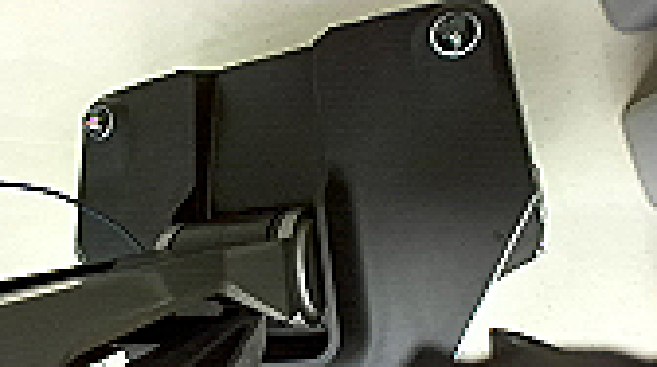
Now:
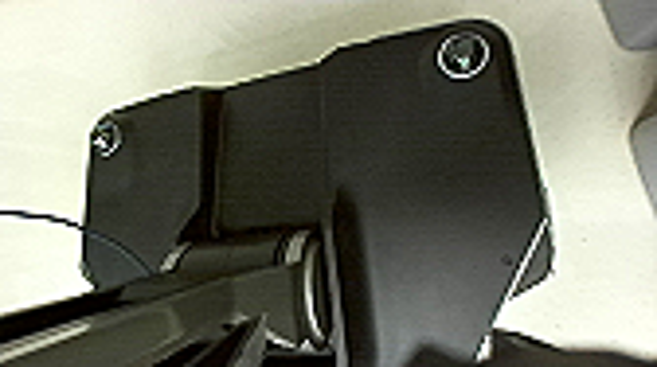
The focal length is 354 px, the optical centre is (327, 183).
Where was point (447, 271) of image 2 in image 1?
[439, 247]
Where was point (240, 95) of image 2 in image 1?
[232, 79]
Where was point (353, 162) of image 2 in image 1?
[346, 141]
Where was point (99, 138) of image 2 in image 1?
[92, 122]
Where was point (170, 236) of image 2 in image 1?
[164, 216]
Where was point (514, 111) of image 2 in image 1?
[506, 89]
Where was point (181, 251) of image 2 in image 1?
[174, 232]
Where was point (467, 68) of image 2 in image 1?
[459, 45]
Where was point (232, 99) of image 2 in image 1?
[224, 83]
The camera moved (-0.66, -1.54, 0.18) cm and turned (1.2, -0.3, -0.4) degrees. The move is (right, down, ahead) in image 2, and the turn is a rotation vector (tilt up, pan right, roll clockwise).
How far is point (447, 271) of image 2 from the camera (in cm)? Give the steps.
Match in image 1: (439, 247)
Lens distortion: small
With the camera's turn undone = (439, 247) rotated by (-1.2, 0.3, 0.4) degrees = (441, 256)
Shift in y = 256 - 271 = -15 px
Pixels from centre = 256 - 183 = 73 px
Depth = (focal length * move down - pixels from centre * move ahead) / shift = (354 * (-1.54) - 73 * 0.18) / (-15) = (-545.16 - 13.14) / (-15) = -558.3 / (-15) = 37.2 cm
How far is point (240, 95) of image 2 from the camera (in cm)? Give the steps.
Match in image 1: (232, 79)
Lens distortion: small
With the camera's turn undone = (232, 79) rotated by (-1.2, 0.3, 0.4) degrees = (235, 86)
Shift in y = 86 - 95 = -9 px, too small to triangulate
Depth ≈ 56.5 cm
